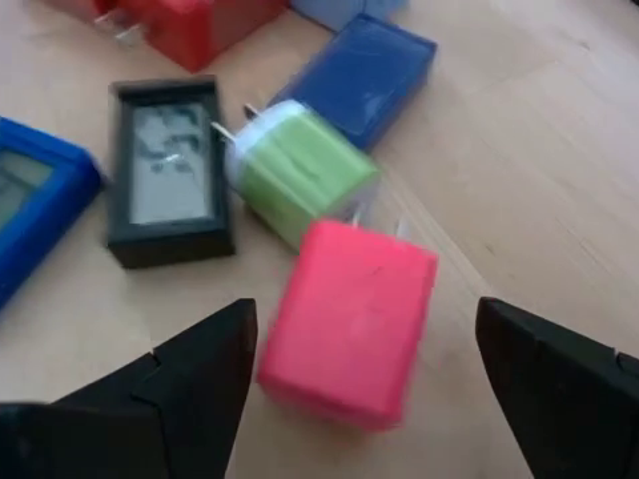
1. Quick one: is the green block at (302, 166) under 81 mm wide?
yes
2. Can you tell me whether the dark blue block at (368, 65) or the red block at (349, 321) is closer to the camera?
the red block
